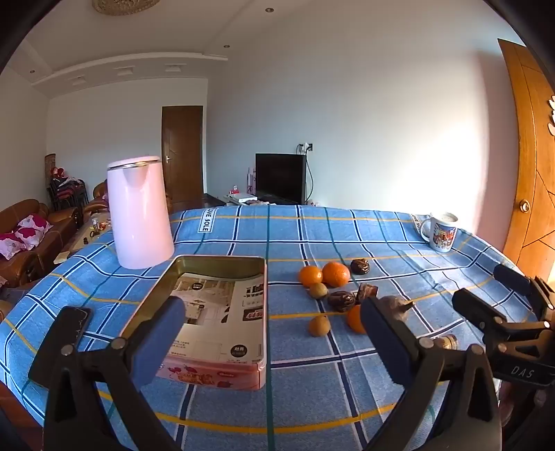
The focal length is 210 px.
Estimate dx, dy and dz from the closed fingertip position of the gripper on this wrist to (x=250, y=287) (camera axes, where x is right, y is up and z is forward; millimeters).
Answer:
(-32, -43, 194)

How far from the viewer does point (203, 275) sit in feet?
1.145

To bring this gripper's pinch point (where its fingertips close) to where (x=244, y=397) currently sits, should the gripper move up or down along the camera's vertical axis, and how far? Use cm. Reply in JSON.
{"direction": "down", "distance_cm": 11.7}

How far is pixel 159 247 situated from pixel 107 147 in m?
4.166

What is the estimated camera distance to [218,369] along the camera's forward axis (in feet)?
0.502

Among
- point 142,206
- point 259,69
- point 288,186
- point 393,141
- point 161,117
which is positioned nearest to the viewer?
point 142,206

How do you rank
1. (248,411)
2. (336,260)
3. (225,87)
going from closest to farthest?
(248,411) → (336,260) → (225,87)

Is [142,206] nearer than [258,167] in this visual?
Yes

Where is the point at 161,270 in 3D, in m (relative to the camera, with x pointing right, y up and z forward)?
(-0.211, -0.064, 0.365)

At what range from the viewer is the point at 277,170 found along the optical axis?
1.978 m

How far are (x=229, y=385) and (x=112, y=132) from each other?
4.529m

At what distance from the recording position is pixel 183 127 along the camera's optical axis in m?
3.691

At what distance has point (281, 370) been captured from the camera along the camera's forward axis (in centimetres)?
19.2

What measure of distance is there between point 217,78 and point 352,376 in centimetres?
445.9

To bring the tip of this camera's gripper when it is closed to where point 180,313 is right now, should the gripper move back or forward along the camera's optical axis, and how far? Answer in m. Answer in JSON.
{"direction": "back", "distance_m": 0.037}

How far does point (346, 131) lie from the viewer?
1438 mm

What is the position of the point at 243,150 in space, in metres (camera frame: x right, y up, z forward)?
(-0.396, 1.234, 2.803)

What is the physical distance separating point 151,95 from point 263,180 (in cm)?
328.1

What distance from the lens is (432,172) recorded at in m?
1.006

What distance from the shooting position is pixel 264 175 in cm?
218.4

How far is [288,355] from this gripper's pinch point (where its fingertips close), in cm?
12.8

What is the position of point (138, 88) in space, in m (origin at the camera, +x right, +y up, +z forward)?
(-2.614, 2.929, 2.763)

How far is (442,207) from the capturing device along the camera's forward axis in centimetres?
101.1

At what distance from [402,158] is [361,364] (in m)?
1.398

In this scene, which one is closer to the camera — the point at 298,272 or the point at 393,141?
the point at 298,272

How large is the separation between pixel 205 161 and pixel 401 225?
440.8 cm

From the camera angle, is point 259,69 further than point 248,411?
Yes
